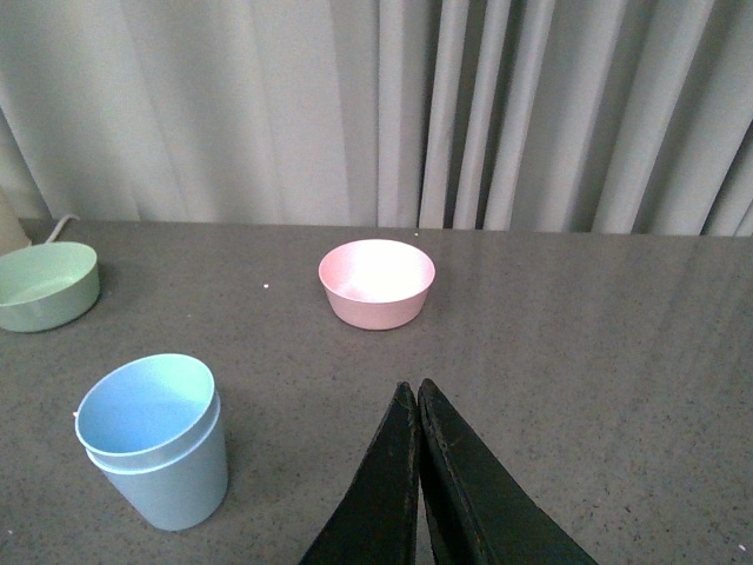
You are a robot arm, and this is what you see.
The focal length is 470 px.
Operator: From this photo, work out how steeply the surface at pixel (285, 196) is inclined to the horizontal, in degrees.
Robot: approx. 85 deg
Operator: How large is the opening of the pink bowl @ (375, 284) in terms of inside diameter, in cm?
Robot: approx. 11.4 cm
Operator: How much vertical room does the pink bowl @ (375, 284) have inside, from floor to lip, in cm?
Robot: approx. 4.4 cm
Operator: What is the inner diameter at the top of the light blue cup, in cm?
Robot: approx. 7.1 cm
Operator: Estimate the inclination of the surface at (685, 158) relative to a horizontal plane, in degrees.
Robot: approx. 85 deg
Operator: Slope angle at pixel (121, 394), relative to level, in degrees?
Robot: approx. 79 deg
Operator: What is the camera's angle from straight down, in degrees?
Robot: approx. 57 deg
